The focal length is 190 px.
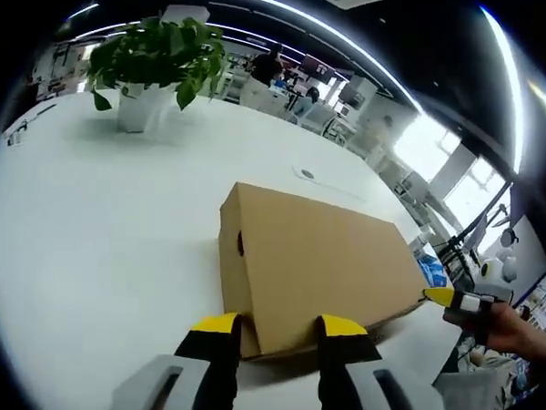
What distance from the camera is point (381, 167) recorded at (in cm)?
373.9

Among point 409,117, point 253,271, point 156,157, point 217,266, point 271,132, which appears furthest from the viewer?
point 409,117

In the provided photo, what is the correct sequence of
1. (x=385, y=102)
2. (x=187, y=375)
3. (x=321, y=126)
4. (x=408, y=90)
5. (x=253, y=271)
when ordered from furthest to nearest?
(x=385, y=102)
(x=408, y=90)
(x=321, y=126)
(x=253, y=271)
(x=187, y=375)

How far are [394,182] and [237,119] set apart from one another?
157.78 inches

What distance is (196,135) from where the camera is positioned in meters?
0.443

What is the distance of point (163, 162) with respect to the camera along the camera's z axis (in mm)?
315

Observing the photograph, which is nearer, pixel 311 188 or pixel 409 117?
pixel 311 188

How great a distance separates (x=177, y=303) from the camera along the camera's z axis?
16.0cm

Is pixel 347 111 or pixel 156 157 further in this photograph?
pixel 347 111

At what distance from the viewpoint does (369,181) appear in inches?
31.56

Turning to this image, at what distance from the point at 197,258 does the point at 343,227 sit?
171mm

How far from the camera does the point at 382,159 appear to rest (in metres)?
3.658

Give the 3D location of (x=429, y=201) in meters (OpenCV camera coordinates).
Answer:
(3.505, -0.194, 3.251)

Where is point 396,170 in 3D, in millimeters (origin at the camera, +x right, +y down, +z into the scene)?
(2668, -824, 3532)

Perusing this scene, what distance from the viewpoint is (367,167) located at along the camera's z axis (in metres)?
1.048

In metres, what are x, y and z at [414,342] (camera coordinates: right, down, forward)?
(0.275, 0.254, 0.220)

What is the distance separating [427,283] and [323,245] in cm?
22.9

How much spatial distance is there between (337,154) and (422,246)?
63.4 cm

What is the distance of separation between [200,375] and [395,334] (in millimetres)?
339

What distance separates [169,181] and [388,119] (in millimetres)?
3579

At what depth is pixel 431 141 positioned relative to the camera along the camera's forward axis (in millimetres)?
3260

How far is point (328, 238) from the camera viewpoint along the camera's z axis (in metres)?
0.167

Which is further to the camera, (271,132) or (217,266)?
(271,132)
